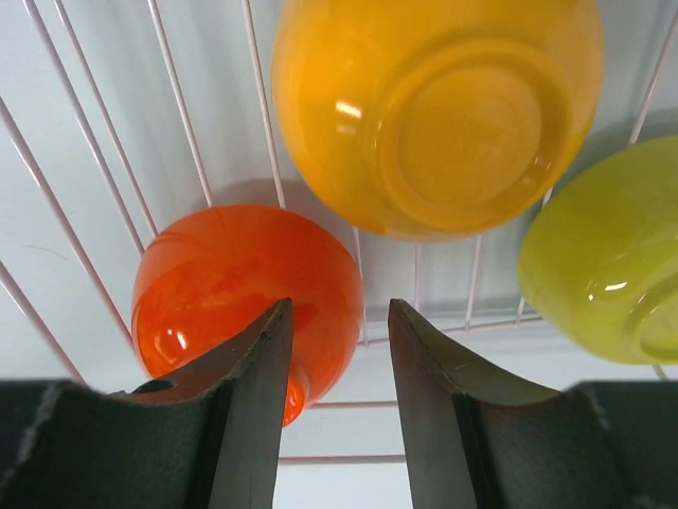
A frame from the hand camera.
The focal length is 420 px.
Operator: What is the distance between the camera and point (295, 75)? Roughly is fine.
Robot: approx. 12 cm
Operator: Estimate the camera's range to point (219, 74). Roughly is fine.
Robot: approx. 17 cm
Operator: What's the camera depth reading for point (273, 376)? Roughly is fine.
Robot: approx. 11 cm
